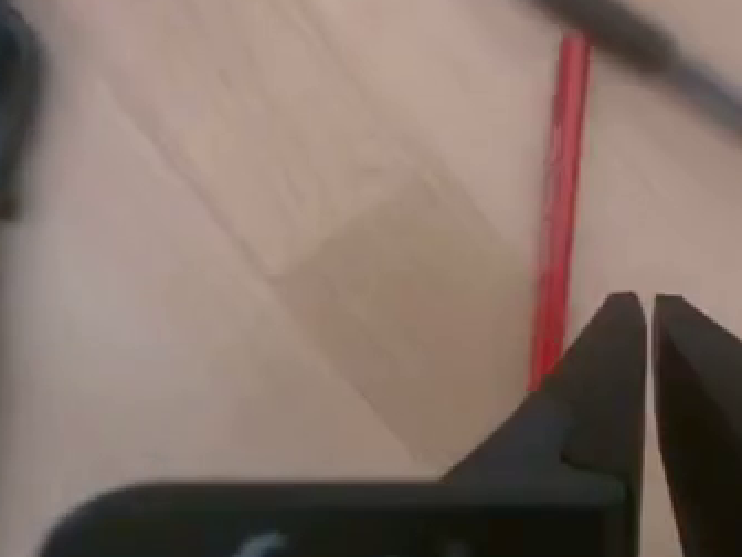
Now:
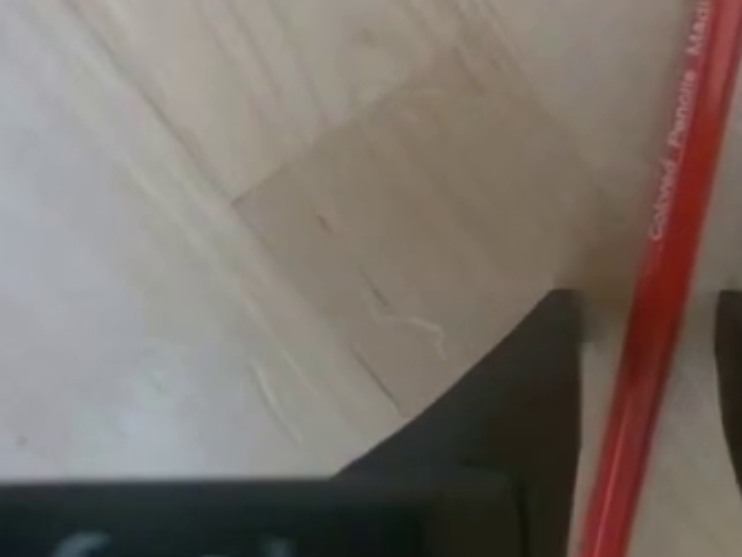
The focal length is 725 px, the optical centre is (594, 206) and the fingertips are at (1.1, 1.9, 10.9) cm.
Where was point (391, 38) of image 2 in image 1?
[380, 170]
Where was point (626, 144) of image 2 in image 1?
[519, 222]
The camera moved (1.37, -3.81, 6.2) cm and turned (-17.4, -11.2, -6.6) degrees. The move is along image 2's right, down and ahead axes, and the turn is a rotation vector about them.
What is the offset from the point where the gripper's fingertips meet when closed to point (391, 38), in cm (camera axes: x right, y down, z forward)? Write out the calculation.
Same point in image 1: (380, 170)
Lens distortion: small
With the camera's turn undone = (380, 170) rotated by (17.4, 11.2, 6.6) degrees = (538, -73)
Parallax in x = 538 - 391 = 147 px
Pixels from centre = 538 - 594 = -56 px
Depth = (focal length * move right - pixels from centre * move ahead) / parallax = (725 * 1.37 - (-56) * 6.2) / 147 = (993.25 - (-347.2)) / 147 = 1340.45 / 147 = 9.1 cm
Right of the camera = (x - centre x) * depth / focal length = (391 - 594) * 9.1 / 725 = -2.5 cm
Down from the camera = (y - centre y) * depth / focal length = (38 - 206) * 9.1 / 725 = -2.1 cm
From the fingertips = (right, down, depth) - fingertips = (-2.5, -2.1, 9.1) - (1.1, 1.9, 10.9) = (-3.6, -4.0, -1.8) cm
Between the fingers? no
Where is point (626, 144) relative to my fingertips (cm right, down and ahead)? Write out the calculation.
Same point in image 1: (519, 222)
Lens distortion: small
With the camera's turn undone = (519, 222) rotated by (17.4, 11.2, 6.6) degrees = (674, -5)
Parallax in y = -5 - 144 = -149 px
Pixels from centre = -5 - 206 = -211 px
Depth = (focal length * move down - pixels from centre * move ahead) / parallax = (725 * (-3.81) - (-211) * 6.2) / (-149) = (-2762.25 - (-1308.2)) / (-149) = -1454.05 / (-149) = 9.8 cm
Right of the camera = (x - centre x) * depth / focal length = (626 - 594) * 9.8 / 725 = 0.4 cm
Down from the camera = (y - centre y) * depth / focal length = (144 - 206) * 9.8 / 725 = -0.8 cm
From the fingertips = (right, down, depth) - fingertips = (0.4, -0.8, 9.8) - (1.1, 1.9, 10.9) = (-0.7, -2.7, -1.1) cm
Between the fingers? no
